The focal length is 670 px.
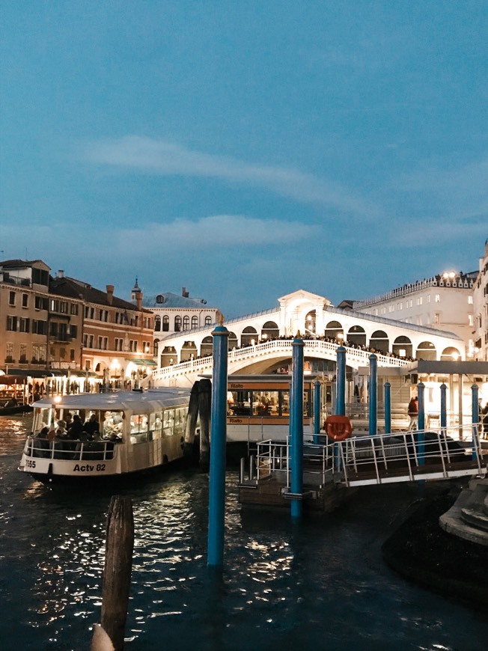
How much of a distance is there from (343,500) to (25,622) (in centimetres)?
742

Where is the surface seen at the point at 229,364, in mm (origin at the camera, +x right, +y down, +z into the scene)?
(-925, 2491, 42344)

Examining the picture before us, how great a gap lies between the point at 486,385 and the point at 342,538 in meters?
17.0

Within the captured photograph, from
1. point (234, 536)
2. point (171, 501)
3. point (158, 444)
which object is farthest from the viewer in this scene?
point (158, 444)

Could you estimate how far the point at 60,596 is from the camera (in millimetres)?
8086

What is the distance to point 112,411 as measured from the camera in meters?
15.3

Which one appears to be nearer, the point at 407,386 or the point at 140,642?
the point at 140,642

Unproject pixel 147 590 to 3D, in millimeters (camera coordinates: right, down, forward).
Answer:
(-1201, 3305, 8344)

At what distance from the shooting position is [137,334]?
190 feet

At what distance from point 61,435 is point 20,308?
3071 centimetres

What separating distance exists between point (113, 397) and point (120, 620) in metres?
11.5

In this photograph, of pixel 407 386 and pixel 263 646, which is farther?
pixel 407 386

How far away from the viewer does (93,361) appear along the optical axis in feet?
171

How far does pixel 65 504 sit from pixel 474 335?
40.8 meters

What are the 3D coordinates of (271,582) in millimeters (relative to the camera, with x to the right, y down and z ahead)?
(349, 3281, 8523)

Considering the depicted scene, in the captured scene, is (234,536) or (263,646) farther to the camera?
(234,536)

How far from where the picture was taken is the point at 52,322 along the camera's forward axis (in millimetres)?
46781

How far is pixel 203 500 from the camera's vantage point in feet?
46.2

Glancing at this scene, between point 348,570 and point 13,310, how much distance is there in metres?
37.4

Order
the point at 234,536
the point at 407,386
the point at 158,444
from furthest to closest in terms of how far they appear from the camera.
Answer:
the point at 407,386
the point at 158,444
the point at 234,536

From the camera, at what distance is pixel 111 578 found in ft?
17.5

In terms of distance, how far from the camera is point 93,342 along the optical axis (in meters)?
51.6

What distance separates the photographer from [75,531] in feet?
36.7
